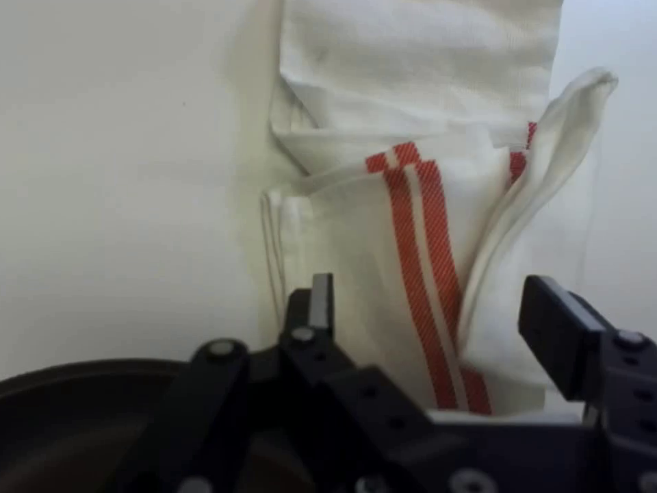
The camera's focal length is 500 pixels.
Question: Estimate the distance from the camera to the towel @ (427, 226).
[A] 46.6 cm [B] 177.3 cm [C] 90.9 cm [D] 23.9 cm
Answer: D

Question: Of the surface at (151, 450) and the surface at (178, 197), is the latter farther from the camera?
[A] Yes [B] No
Answer: A

Question: Compute the depth of the surface at (353, 138) in camera coordinates.
[A] 25.6 cm [B] 18.2 cm [C] 9.2 cm [D] 13.0 cm
Answer: A

Question: What distance is the surface at (422, 162) from the camera at?
[A] 8.3 cm [B] 41.0 cm [C] 24.1 cm [D] 14.2 cm
Answer: C

Question: I want to know how far the surface at (191, 101) is from the camera.
[A] 28.3 cm [B] 50.8 cm
Answer: A

Question: Which sits in front relative to the camera, the surface at (161, 69) or the surface at (391, 294)?
[A] the surface at (391, 294) [B] the surface at (161, 69)
Answer: A

